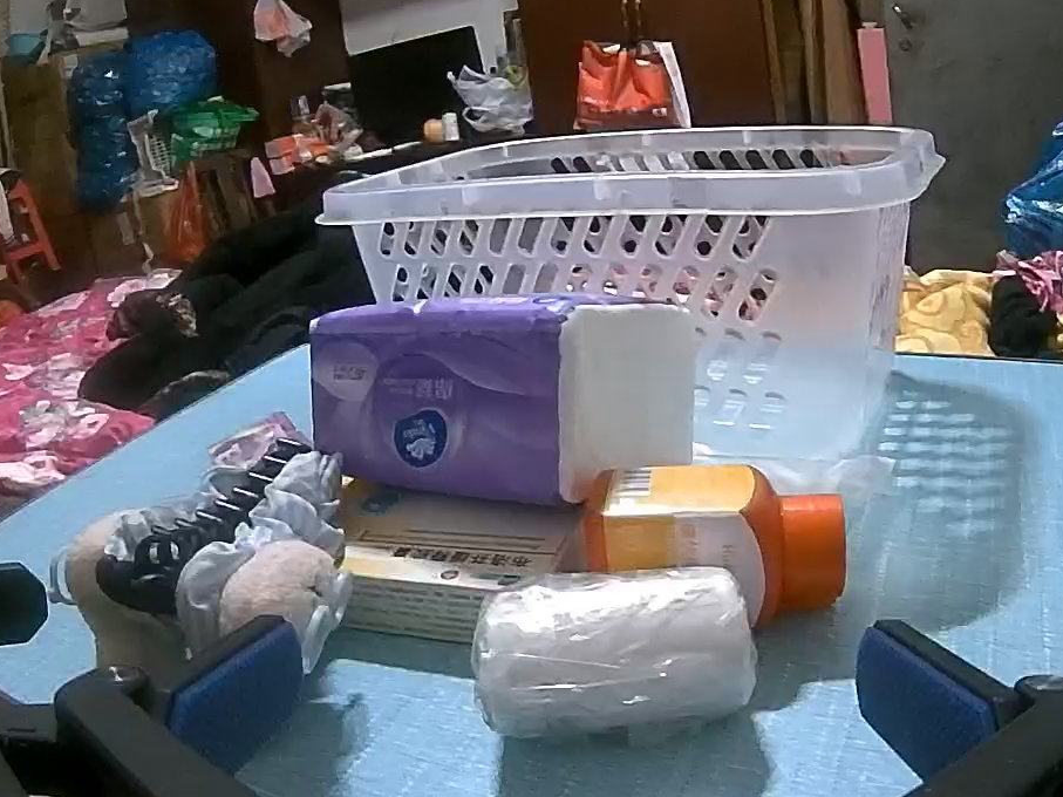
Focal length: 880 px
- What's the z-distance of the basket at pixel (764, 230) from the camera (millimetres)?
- Roughly 318 millimetres
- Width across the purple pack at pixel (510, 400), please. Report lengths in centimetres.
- Roughly 6.7 centimetres
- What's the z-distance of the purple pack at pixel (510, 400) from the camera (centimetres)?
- Roughly 28.3 centimetres
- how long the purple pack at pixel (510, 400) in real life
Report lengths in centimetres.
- Roughly 14.6 centimetres
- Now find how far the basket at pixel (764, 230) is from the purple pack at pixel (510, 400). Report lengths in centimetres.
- Roughly 11.7 centimetres
